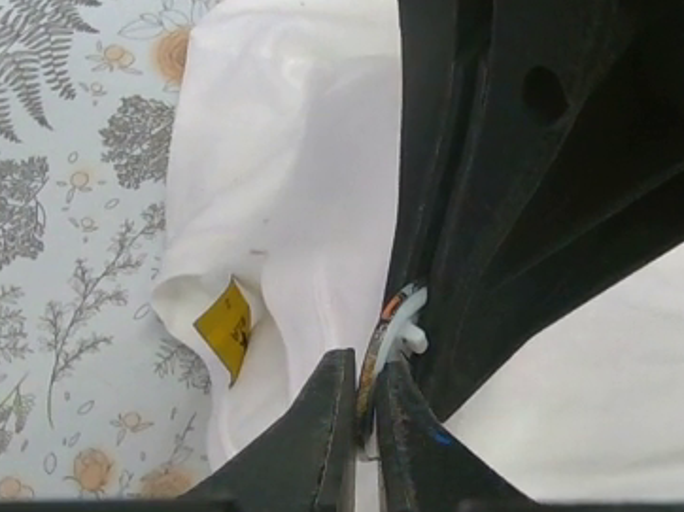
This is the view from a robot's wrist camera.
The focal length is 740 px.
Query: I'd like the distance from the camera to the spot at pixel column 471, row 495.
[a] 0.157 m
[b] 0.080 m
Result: [b]
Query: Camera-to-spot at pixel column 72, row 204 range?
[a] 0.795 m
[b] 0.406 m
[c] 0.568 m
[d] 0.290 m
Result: [b]
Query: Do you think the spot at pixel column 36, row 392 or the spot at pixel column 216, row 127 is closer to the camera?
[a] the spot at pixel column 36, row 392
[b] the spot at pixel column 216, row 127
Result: [a]
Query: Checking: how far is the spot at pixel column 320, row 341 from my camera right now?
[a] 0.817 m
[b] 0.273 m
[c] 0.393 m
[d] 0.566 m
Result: [c]
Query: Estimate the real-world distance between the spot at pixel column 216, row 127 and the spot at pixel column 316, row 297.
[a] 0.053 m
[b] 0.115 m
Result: [b]
